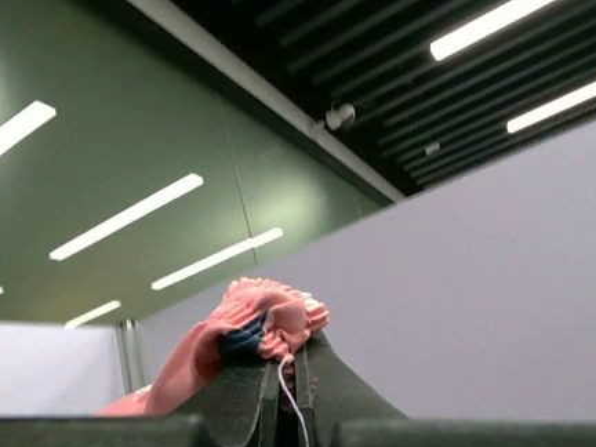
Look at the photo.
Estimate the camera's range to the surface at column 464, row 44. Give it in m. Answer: From the viewpoint of this photo, the surface at column 464, row 44 is 2.23 m away.
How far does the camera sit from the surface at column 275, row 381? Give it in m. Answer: Measured from the camera, the surface at column 275, row 381 is 0.09 m away.
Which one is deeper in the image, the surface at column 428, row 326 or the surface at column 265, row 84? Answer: From the camera's viewpoint, the farther of the surface at column 265, row 84 and the surface at column 428, row 326 is the surface at column 265, row 84.
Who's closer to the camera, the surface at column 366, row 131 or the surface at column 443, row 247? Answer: Of the surface at column 443, row 247 and the surface at column 366, row 131, the one nearer the lens is the surface at column 443, row 247.
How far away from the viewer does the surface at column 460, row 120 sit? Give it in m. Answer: By my estimate, the surface at column 460, row 120 is 2.87 m from the camera.
